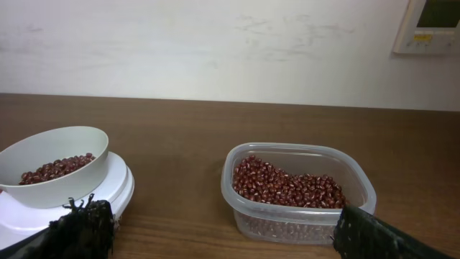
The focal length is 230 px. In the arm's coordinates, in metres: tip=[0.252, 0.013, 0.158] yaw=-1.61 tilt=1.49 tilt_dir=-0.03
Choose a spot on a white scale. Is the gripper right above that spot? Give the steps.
White scale: at (24, 220)
Where the gripper would land: below the picture
Error right in the picture ≈ -0.222 m
Error up in the picture ≈ 0.102 m
Picture right, in the arm's axes = (cos(yaw), sin(yaw)) = (cos(-1.61), sin(-1.61)) = (-0.039, -0.999)
Picture up, in the arm's axes = (-sin(yaw), cos(yaw)) = (0.999, -0.039)
Move = error right · picture right + error up · picture up = -0.222 · (-0.039, -0.999) + 0.102 · (0.999, -0.039) = (0.111, 0.218) m
Target = tip + move = (0.252, 0.013) + (0.111, 0.218) = (0.363, 0.231) m
Distance to move = √(0.111² + 0.218²) = 0.245 m
Lined up (within 0.02 m)? 0.245 ≥ 0.02, so no
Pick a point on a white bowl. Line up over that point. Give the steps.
White bowl: at (65, 142)
Where the gripper would land: below the picture
Error right in the picture ≈ -0.232 m
Error up in the picture ≈ 0.207 m
Picture right, in the arm's axes = (cos(yaw), sin(yaw)) = (cos(-1.61), sin(-1.61)) = (-0.039, -0.999)
Picture up, in the arm's axes = (-sin(yaw), cos(yaw)) = (0.999, -0.039)
Move = error right · picture right + error up · picture up = -0.232 · (-0.039, -0.999) + 0.207 · (0.999, -0.039) = (0.216, 0.224) m
Target = tip + move = (0.252, 0.013) + (0.216, 0.224) = (0.468, 0.237) m
Distance to move = √(0.216² + 0.224²) = 0.311 m
Lined up already (within 0.02 m)? 0.311 ≥ 0.02, so no
